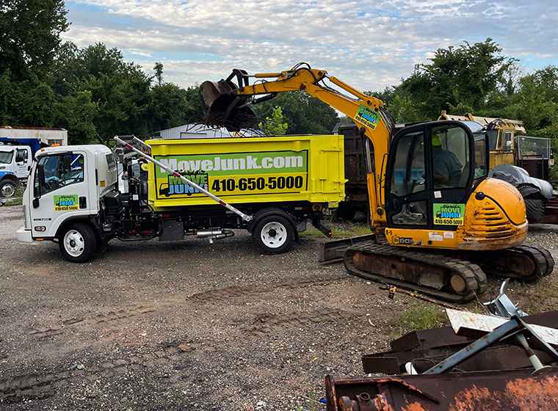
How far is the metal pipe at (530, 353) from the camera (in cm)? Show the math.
Opposite edges: (515, 335), (543, 369)
Real size ≈ 22.7 cm
Size in the image = √((543 - 515)² + (369 - 335)²) = 44 px
Focal length ≈ 500 px
Depth = focal length · real size / size in the image = 500 · 22.7 / 44 = 258.0 cm
